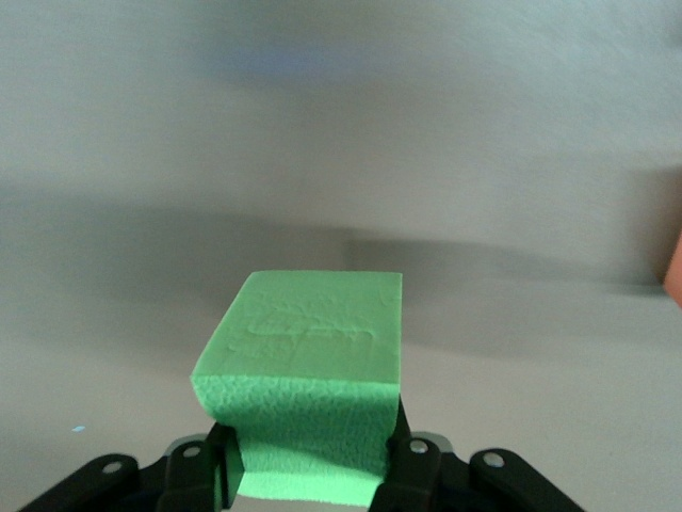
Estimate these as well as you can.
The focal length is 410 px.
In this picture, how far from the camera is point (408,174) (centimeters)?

18.2

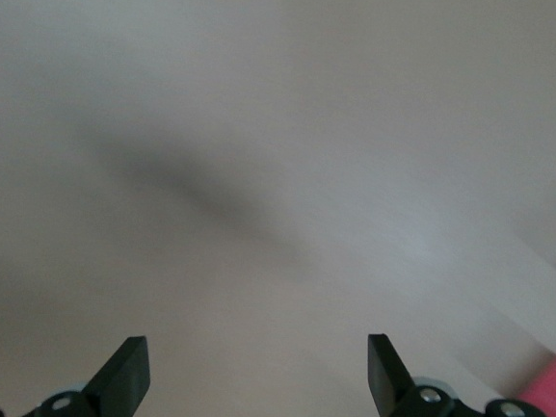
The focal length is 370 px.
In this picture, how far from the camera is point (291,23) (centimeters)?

33.2

